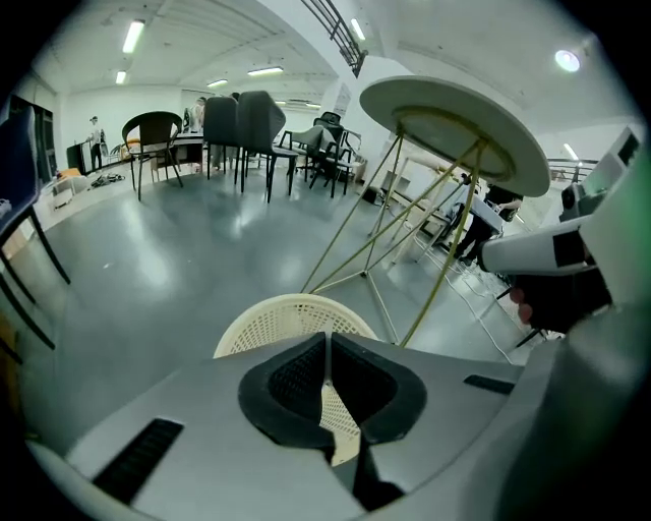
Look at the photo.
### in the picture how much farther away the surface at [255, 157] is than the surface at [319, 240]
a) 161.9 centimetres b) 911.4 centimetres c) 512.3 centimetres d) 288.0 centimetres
a)

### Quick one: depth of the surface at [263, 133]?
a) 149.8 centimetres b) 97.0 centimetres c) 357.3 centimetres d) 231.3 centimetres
b)

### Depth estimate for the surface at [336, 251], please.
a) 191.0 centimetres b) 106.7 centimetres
b)

